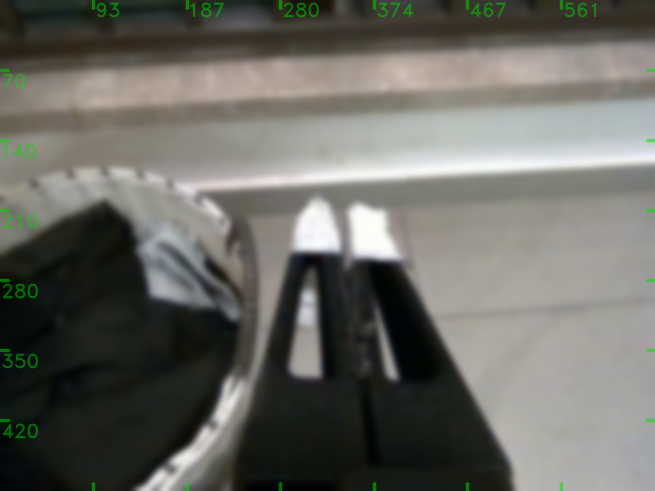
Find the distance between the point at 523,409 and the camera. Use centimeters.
From where the picture was taken, the point at 523,409 is about 80 centimeters away.
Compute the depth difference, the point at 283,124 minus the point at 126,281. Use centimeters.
Behind the point at 126,281, at a greater camera distance, sits the point at 283,124, by 34 centimeters.
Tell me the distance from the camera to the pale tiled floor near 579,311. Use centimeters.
The pale tiled floor near 579,311 lies at roughly 90 centimeters from the camera.
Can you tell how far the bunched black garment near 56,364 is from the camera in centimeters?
The estimated depth of the bunched black garment near 56,364 from the camera is 45 centimeters.
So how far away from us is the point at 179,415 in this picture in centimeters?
The point at 179,415 sits 43 centimeters from the camera.
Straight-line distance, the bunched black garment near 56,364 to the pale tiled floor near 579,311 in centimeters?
In the real scene, the bunched black garment near 56,364 and the pale tiled floor near 579,311 are separated by 81 centimeters, point to point.
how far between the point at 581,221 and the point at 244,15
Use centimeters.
Straight-line distance, the point at 581,221 to the point at 244,15: 73 centimeters.
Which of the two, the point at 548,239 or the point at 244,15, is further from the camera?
Of the point at 548,239 and the point at 244,15, the one farther from the camera is the point at 548,239.
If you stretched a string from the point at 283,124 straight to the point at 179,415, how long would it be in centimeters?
A string stretched from the point at 283,124 to the point at 179,415 would measure 60 centimeters.
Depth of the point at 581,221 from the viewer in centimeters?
The point at 581,221 sits 102 centimeters from the camera.
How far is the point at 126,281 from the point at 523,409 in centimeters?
Measured in 3D, the distance from the point at 126,281 to the point at 523,409 is 61 centimeters.
